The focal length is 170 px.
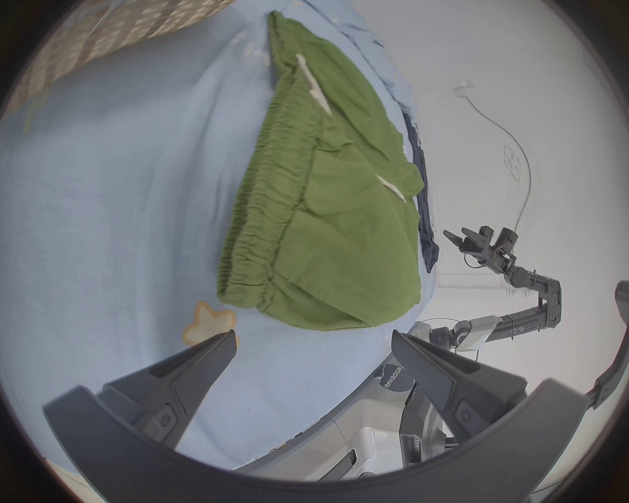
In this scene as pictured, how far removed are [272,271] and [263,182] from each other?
0.182 feet

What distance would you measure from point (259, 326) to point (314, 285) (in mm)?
49

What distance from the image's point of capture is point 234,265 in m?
0.087

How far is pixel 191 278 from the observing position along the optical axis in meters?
0.082

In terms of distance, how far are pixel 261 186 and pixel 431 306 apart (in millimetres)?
1064

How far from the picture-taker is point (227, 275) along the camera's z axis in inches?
3.45

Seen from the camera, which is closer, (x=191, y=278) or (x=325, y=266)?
(x=191, y=278)

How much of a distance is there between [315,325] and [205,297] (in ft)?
0.265

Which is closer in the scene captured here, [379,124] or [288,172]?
[288,172]

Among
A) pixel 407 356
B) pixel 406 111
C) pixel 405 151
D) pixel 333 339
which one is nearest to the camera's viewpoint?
pixel 407 356

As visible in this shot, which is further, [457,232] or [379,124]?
[457,232]

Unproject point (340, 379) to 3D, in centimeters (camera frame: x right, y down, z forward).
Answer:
(3.2, 15.5, 17.5)

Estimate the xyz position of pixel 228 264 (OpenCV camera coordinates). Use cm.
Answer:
(-4.8, 0.7, 8.9)

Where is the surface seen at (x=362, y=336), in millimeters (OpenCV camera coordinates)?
(67, 116, 214)

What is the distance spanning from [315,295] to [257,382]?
81 mm

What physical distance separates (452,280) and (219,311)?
1080 mm

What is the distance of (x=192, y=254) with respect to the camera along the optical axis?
83 mm

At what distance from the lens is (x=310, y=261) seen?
0.384 feet

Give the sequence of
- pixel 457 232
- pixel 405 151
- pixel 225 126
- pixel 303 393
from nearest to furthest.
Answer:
pixel 225 126, pixel 303 393, pixel 405 151, pixel 457 232

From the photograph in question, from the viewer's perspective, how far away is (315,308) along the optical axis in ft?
0.409

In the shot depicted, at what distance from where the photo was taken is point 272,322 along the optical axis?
0.390ft

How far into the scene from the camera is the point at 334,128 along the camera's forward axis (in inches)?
4.66

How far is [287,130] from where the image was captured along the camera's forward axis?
0.324 feet
